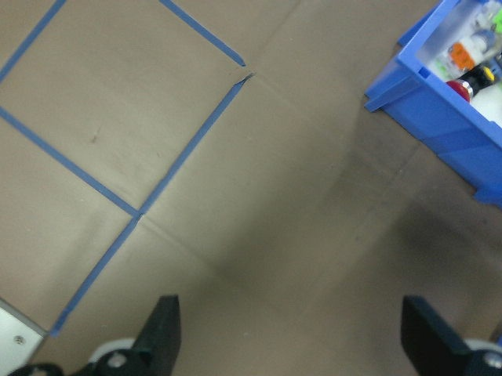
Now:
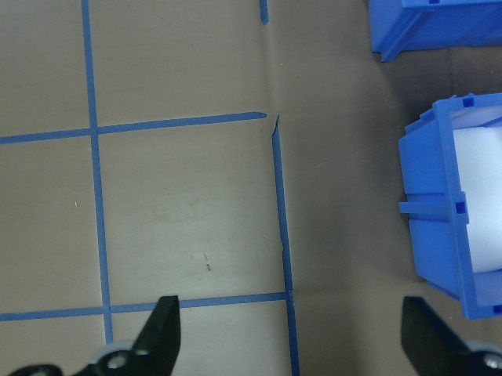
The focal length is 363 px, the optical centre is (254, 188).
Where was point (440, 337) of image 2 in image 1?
on the gripper
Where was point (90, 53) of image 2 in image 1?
out of view
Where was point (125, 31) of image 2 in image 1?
out of view
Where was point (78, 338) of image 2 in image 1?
out of view
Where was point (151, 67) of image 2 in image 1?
out of view
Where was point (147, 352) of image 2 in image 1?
on the gripper
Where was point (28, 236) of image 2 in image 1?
out of view
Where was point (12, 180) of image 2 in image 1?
out of view
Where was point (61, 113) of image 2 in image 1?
out of view
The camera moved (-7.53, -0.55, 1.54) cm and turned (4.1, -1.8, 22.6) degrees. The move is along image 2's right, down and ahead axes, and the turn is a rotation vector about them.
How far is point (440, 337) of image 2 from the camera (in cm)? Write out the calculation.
Match in image 1: it moves with the camera, so can't triangulate
Depth by eye ~ 11.0 cm
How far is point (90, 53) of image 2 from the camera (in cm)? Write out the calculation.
Match in image 1: out of view, so can't triangulate
Depth by eye ~ 48.3 cm
